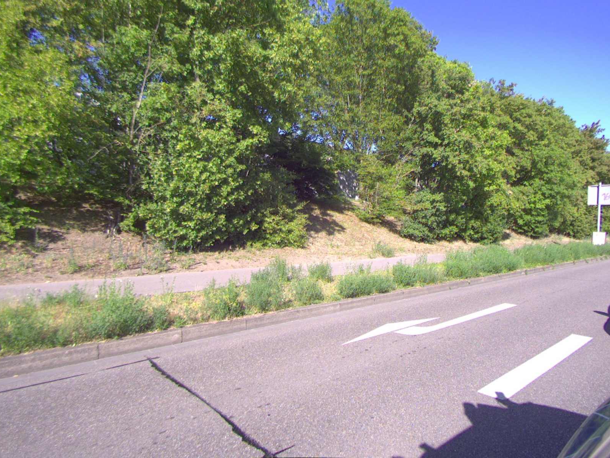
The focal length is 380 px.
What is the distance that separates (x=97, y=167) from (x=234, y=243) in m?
4.34

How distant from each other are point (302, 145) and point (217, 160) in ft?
29.5

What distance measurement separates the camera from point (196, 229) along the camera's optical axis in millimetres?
10352

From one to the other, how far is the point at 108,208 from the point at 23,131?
2.99 metres

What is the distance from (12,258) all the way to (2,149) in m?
2.21

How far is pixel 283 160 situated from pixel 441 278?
9238 mm

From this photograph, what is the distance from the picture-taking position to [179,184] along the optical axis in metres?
9.62

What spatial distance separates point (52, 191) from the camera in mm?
9653

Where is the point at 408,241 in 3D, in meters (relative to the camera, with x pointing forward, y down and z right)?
(17.52, 0.55, 4.77)

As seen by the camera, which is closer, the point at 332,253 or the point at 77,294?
the point at 77,294

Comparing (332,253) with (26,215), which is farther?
(332,253)

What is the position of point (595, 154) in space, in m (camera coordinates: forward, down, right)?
(37.87, -7.19, 28.93)

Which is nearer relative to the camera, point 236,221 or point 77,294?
point 77,294

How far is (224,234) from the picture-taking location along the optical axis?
1103 centimetres

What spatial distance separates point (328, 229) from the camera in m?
15.9

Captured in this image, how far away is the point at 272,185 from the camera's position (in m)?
12.9

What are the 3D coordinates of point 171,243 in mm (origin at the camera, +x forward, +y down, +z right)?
(10159, 378, -3588)

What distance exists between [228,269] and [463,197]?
14.2 metres

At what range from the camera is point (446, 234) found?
2049cm

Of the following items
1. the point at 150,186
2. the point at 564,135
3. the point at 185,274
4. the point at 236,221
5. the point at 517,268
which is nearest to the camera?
the point at 185,274

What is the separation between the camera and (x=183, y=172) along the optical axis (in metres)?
9.98

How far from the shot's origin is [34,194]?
10800 millimetres

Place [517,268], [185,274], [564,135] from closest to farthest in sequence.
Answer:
[185,274] → [517,268] → [564,135]
